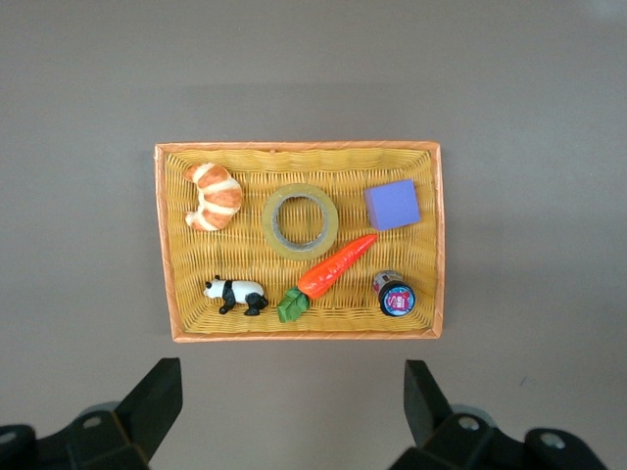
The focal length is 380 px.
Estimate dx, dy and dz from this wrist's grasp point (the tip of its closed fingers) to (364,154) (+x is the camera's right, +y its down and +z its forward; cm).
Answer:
(7.9, -18.3, 37.3)

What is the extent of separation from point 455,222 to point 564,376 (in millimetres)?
329

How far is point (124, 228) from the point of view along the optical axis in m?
0.590

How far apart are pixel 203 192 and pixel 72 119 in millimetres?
237

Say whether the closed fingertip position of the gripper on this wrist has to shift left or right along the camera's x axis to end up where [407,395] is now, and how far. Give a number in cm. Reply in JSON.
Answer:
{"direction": "right", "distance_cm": 4.6}

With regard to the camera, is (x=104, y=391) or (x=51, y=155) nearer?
(x=51, y=155)

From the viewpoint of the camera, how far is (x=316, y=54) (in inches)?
22.21

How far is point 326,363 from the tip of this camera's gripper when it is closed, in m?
0.484

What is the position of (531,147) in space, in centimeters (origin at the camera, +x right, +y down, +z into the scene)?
(33.5, -14.3, 58.7)

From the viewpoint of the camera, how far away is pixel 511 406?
64.1 cm

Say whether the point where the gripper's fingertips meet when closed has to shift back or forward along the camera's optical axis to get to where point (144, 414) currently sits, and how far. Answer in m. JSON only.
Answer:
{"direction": "back", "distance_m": 0.045}

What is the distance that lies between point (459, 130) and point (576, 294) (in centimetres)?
33.2

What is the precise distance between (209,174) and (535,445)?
50.7cm

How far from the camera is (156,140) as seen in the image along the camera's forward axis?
1.885ft

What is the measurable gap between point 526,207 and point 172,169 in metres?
0.543

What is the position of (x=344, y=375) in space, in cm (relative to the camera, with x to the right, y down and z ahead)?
(4.6, 22.6, 62.9)

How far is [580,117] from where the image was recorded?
1.910 feet

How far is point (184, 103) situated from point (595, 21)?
62.7 cm

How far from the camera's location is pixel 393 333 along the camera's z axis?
1.833 feet

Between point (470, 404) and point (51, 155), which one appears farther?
point (470, 404)

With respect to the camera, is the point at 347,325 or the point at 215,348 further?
the point at 215,348

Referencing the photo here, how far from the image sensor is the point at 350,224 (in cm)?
59.5

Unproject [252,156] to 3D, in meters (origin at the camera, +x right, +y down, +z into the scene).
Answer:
(-0.091, -0.118, 0.539)

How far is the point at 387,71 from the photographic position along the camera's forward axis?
0.569 m

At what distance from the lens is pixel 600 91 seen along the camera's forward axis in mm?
578
